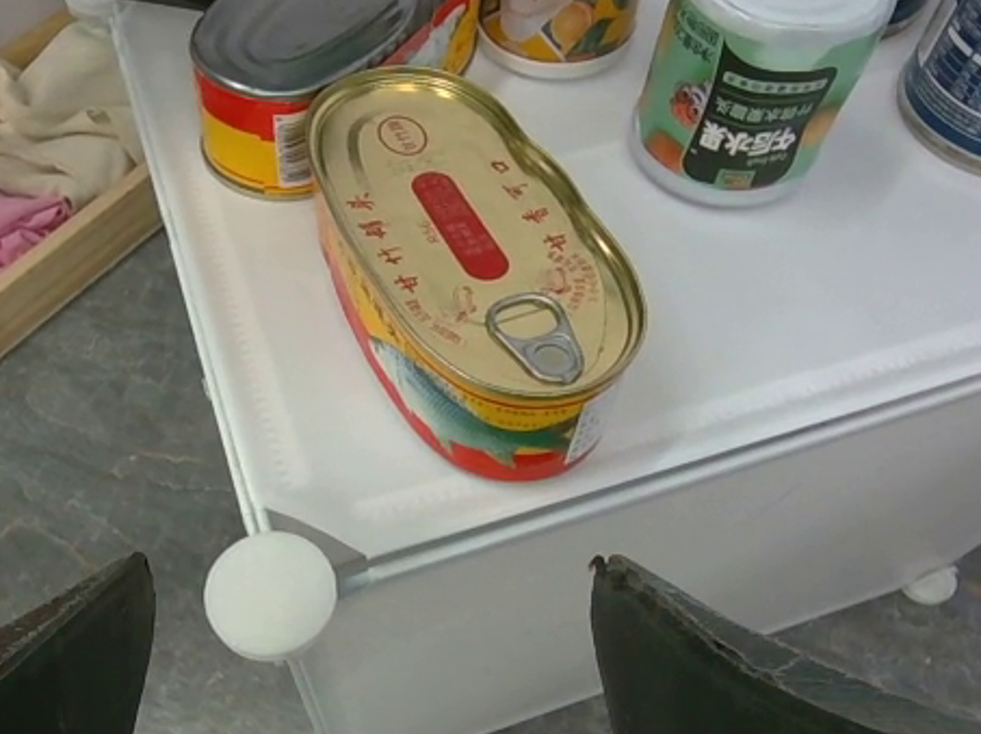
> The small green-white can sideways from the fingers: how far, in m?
right: 0.119
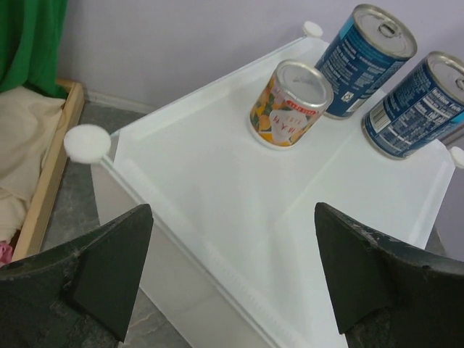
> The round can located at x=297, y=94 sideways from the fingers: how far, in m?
right: 0.061
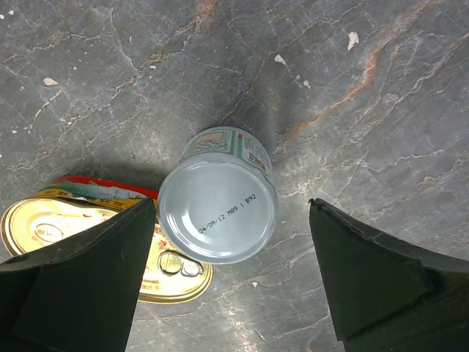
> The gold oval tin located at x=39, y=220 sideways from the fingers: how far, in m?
left: 0.129
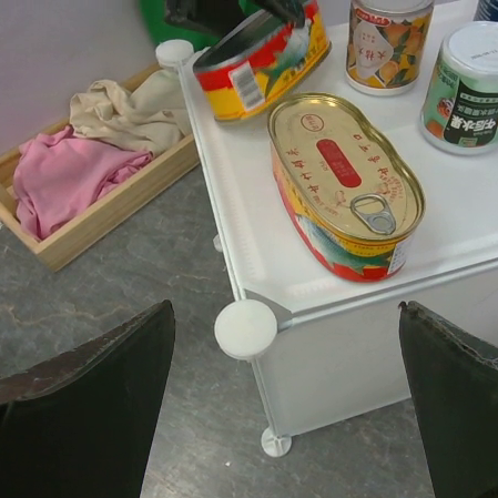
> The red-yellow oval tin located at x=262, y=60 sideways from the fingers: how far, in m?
left: 0.018
